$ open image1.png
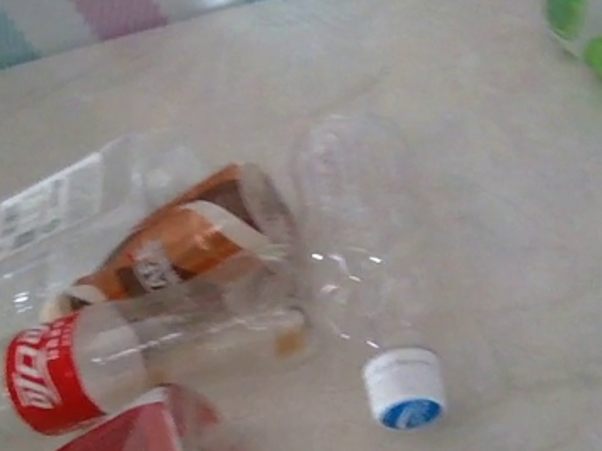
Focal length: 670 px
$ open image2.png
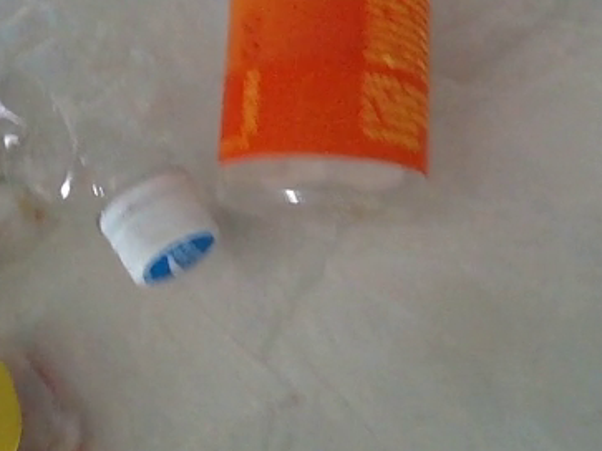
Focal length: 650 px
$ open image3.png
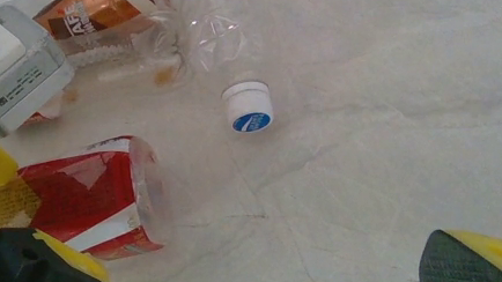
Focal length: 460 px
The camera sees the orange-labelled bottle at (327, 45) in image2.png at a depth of sixteen centimetres.
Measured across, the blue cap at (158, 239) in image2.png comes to three centimetres.
